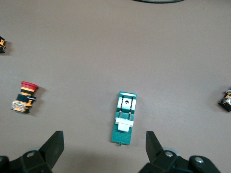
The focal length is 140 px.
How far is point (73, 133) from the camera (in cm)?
34.4
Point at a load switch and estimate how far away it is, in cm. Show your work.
Position in the image: (124, 117)
Endpoints: (120, 145), (128, 93)
Span in the image = √((128 − 120)² + (145 − 93)²) = 53 px
Real span ≈ 12.0 cm
Distance = focal length × real span ÷ span in the image = 140 × 12.0 ÷ 53 = 31.7 cm
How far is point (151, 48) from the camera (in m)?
0.401
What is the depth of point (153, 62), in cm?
38.9
